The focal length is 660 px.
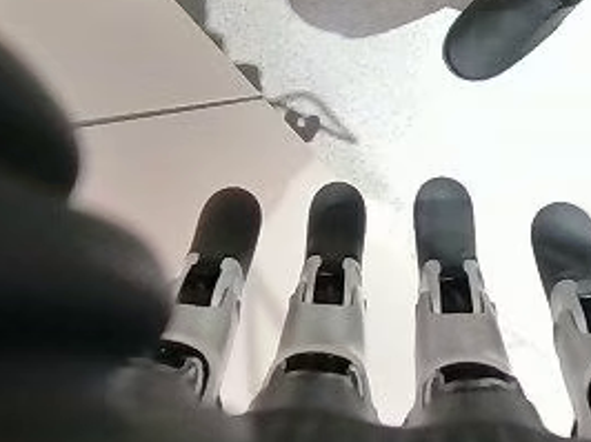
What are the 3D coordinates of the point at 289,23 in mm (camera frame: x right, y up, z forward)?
(-3, 163, 544)

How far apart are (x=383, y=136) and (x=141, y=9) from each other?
0.227 metres

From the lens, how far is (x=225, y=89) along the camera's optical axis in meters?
0.433

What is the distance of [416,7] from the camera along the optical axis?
1.743 feet

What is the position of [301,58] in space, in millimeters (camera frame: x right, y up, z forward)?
(6, 135, 546)

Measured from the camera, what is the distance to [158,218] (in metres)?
0.248

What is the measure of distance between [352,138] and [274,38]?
0.343ft

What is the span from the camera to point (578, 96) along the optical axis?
531mm

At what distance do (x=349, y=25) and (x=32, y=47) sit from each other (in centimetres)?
32.8

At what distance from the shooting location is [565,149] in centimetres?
53.5

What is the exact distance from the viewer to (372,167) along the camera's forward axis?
550 millimetres

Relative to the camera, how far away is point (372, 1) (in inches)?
21.03

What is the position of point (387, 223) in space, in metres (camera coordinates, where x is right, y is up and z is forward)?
(0.077, -0.002, 0.539)

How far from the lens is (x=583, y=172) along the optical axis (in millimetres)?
535

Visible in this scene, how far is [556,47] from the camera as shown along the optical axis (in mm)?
532
